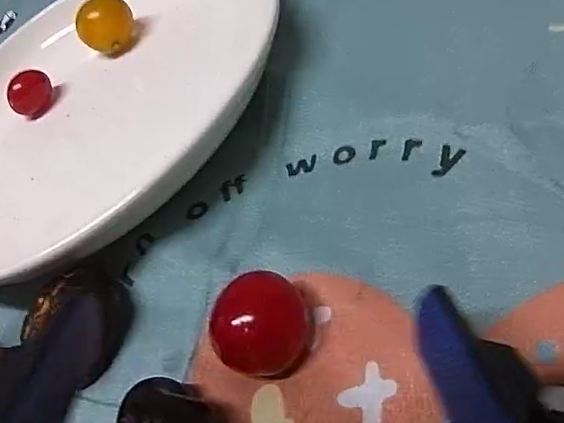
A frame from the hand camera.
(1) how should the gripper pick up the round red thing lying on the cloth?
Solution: gently, around its sides, without squeezing hard
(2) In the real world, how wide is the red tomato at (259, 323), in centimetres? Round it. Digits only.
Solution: 3
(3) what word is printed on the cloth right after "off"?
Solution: worry
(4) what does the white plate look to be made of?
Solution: It looks like glazed ceramic, though it could be a glossy plastic.
